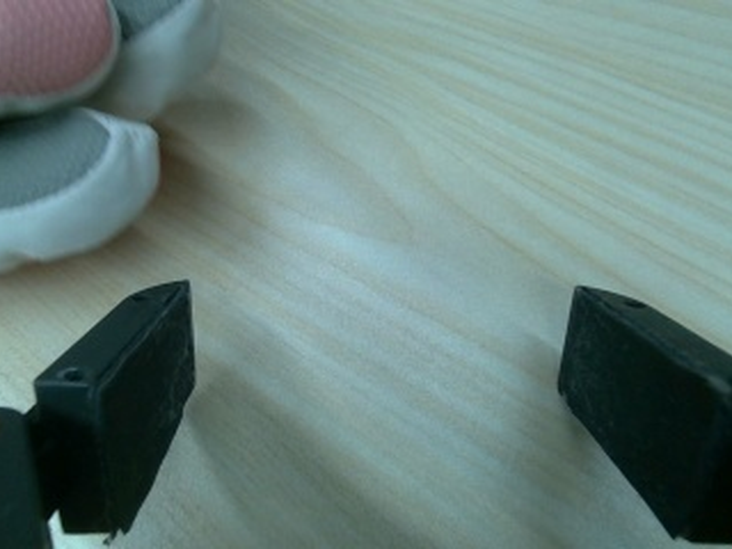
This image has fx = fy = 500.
the depth at the spot at pixel x=282, y=133?
13.8cm.
Camera-to-spot at pixel x=99, y=520 range?
6.2cm.
What's the distance between the spot at pixel x=282, y=133 and the spot at pixel x=344, y=163?
2.0cm.
What is the distance between the camera and the spot at pixel x=424, y=287?
11.7cm.
If you stretched a string from the spot at pixel x=99, y=520 straight to the spot at pixel x=680, y=344, how long would it be?
8.0cm.
How far does the spot at pixel x=344, y=163 lie from the point of view of this shot?
13.4cm.
